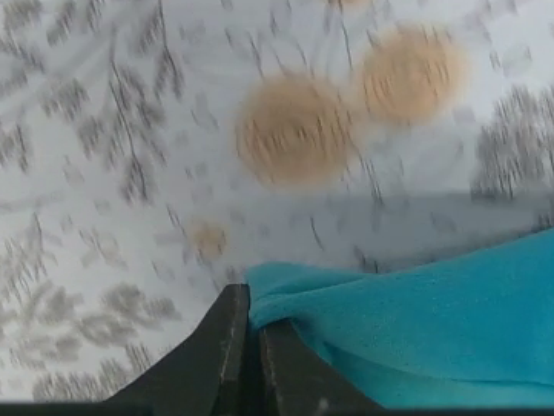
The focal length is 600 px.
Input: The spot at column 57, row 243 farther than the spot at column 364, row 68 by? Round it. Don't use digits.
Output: Four centimetres.
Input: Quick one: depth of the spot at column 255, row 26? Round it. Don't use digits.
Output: Nineteen centimetres.
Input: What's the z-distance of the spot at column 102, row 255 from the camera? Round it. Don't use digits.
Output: Twenty-three centimetres.
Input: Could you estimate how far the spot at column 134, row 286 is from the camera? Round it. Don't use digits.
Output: Twenty-four centimetres.
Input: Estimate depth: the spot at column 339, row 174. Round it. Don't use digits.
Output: Twenty-one centimetres.
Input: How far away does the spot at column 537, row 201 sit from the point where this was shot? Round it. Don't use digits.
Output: Twenty centimetres.
